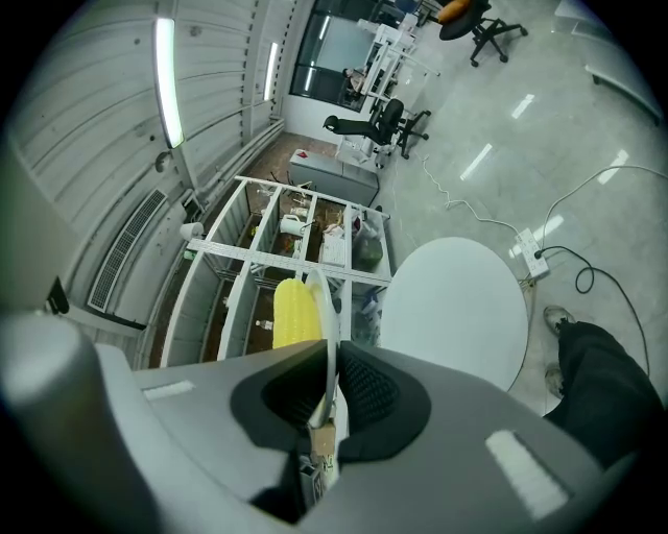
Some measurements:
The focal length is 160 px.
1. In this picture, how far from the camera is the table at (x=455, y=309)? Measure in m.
The table at (x=455, y=309) sits about 0.31 m away.
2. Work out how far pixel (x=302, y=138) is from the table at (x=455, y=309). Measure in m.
About 5.27 m.
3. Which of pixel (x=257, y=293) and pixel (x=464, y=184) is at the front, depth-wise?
That would be pixel (x=464, y=184).
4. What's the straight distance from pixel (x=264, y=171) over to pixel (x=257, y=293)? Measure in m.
Roughly 2.45 m.
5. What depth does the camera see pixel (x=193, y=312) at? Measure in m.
That's 1.04 m.
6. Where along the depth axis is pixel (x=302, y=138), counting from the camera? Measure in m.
The camera is 3.79 m from pixel (x=302, y=138).
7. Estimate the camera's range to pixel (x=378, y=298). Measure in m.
Somewhere near 1.49 m.
